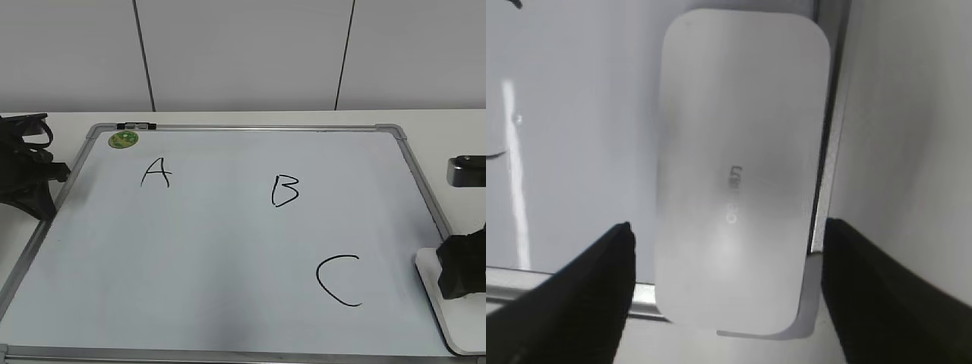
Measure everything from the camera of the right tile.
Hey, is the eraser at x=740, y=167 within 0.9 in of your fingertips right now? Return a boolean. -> false
